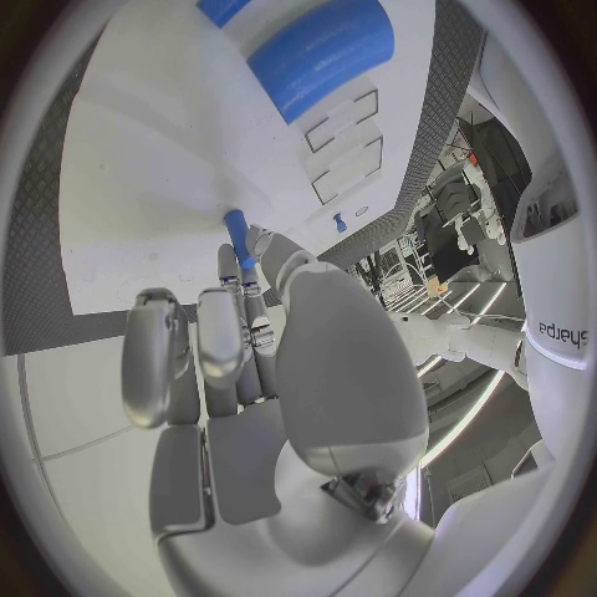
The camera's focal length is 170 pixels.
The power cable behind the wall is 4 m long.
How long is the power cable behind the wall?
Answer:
4 m long
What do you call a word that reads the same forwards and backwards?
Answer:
A word that reads the same in both directions is called a palindrome.
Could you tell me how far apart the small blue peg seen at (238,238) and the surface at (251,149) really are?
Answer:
The distance is about 55 millimetres.
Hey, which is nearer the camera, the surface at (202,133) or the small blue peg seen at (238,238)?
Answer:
The surface at (202,133) is the nearer one.
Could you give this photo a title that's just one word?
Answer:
Grasp
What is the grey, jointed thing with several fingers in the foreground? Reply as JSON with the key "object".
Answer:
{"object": "robotic hand"}
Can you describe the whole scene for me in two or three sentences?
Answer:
A grey robotic hand reaches over a white board, holding a small blue piece between its fingertips. Larger curved blue shapes sit farther along the board, which rests on a dark textured surface. To the right are white robot parts and a room with bright strips of light.
